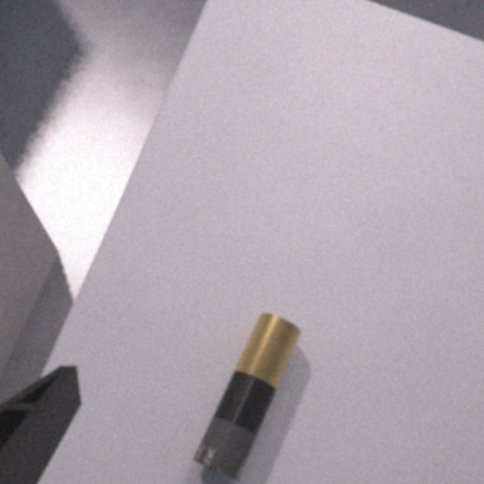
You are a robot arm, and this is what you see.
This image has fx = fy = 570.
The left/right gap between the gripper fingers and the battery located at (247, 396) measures 23 mm to the left.
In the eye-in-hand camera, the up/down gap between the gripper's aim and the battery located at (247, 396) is 70 mm down.
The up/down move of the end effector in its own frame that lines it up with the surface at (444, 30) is 86 mm up.
